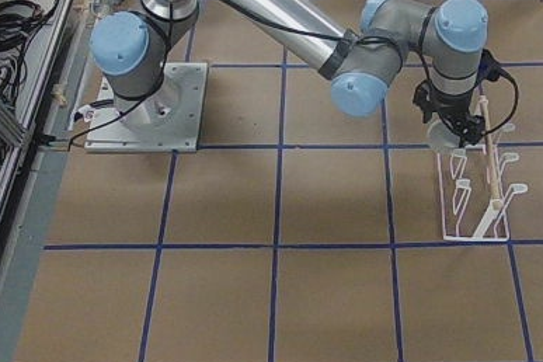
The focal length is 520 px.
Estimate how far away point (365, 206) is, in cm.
110.5
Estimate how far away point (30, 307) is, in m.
1.004
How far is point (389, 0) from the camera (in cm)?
81.0
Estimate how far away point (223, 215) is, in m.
1.096
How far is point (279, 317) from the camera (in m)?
0.988
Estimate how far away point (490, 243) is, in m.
1.059
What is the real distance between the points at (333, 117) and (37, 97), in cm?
148.8
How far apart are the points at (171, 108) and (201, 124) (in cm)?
7.4
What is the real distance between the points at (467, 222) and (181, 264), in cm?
59.2
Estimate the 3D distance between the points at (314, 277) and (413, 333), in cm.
21.6
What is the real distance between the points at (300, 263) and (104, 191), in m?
0.460
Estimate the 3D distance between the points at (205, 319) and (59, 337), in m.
0.273
